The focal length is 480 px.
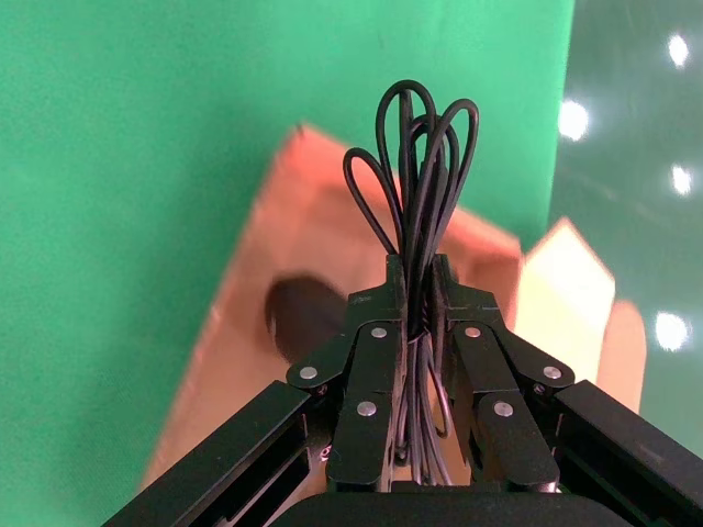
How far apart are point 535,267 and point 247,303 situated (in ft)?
0.71

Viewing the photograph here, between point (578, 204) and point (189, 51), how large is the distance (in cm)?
119.9

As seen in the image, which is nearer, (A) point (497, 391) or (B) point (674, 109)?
(A) point (497, 391)

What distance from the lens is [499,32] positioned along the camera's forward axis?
418 mm

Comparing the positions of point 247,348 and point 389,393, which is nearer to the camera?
point 389,393

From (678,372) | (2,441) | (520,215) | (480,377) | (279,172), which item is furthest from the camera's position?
(678,372)

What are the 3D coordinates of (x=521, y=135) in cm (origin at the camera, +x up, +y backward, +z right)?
(11.3, -41.2, 15.0)

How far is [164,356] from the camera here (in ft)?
0.89

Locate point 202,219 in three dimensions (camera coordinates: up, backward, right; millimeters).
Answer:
(26, -290, -87)

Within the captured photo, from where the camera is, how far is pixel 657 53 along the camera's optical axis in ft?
5.00

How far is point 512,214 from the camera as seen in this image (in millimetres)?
395

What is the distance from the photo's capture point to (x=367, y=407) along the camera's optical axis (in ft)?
0.29

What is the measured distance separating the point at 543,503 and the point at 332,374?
5.0 cm

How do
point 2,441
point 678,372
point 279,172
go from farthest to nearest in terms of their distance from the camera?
point 678,372 > point 279,172 > point 2,441

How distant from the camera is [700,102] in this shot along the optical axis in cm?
159.7

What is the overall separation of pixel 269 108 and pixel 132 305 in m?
0.15

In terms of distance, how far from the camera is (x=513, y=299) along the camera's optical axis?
31.2cm

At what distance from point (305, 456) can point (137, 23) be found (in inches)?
11.35

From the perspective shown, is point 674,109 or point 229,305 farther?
point 674,109

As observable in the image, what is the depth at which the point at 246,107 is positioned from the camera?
0.31 metres

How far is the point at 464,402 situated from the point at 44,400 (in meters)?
0.23

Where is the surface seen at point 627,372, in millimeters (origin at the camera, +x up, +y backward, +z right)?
(-104, -433, 263)

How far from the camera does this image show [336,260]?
0.32 meters
